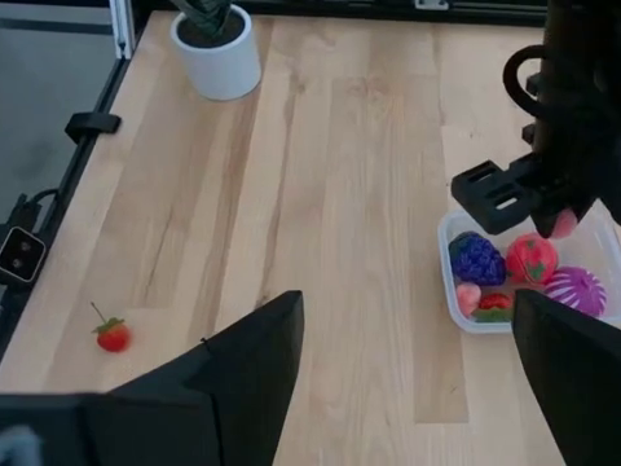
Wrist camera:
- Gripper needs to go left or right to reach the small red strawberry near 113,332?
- For the small red strawberry near 113,332, it's left.
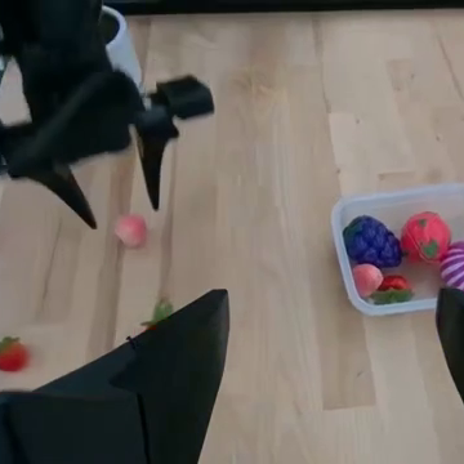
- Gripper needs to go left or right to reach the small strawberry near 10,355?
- For the small strawberry near 10,355, it's left.
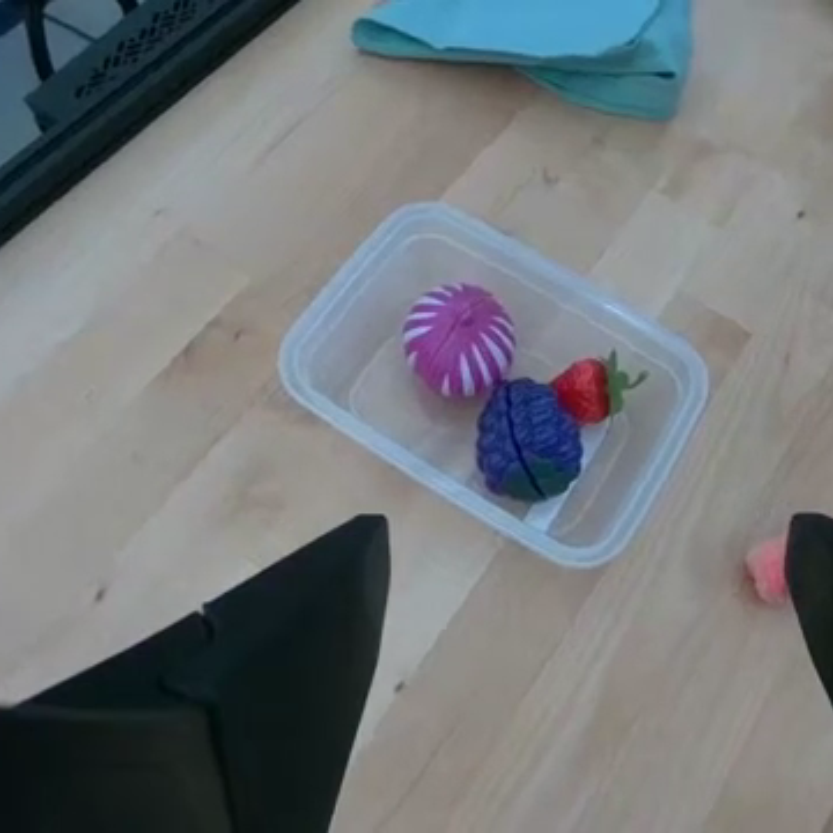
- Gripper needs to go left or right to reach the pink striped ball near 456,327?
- For the pink striped ball near 456,327, it's left.
